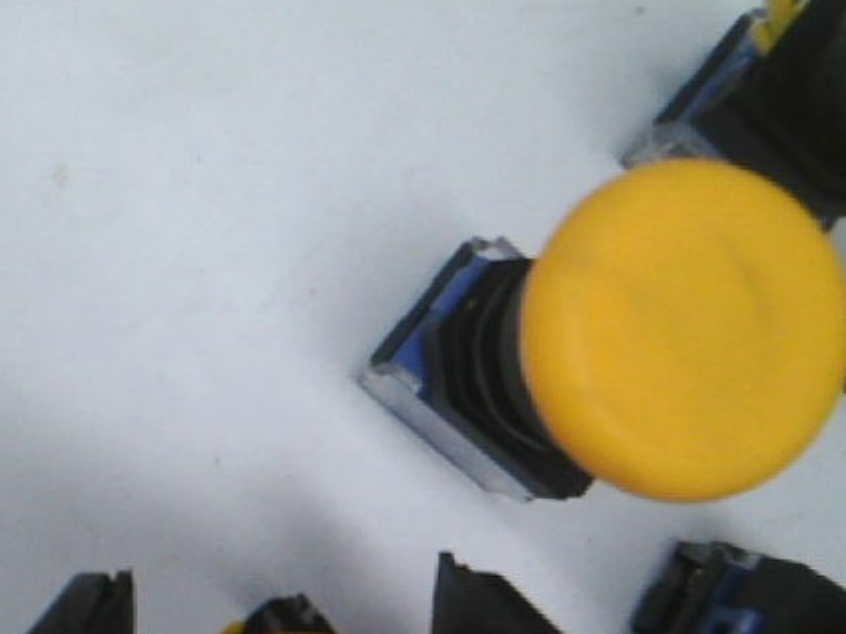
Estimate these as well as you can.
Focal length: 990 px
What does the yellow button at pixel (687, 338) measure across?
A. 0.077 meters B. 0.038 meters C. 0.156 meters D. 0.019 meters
B. 0.038 meters
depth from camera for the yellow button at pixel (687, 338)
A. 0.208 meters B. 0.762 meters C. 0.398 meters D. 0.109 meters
D. 0.109 meters
